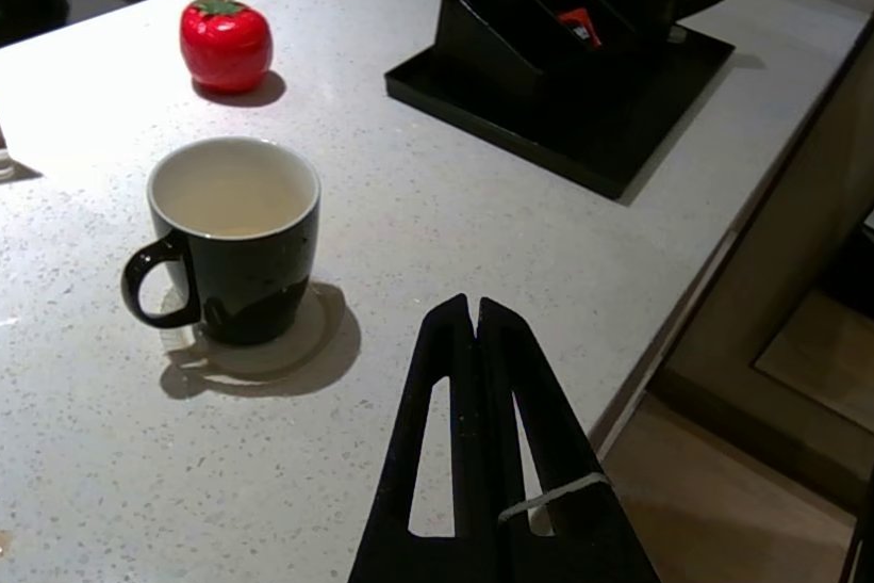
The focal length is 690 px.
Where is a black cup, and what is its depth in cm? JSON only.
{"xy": [231, 247], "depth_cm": 34.8}
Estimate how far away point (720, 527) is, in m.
1.284
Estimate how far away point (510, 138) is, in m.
0.582
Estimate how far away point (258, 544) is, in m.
0.346
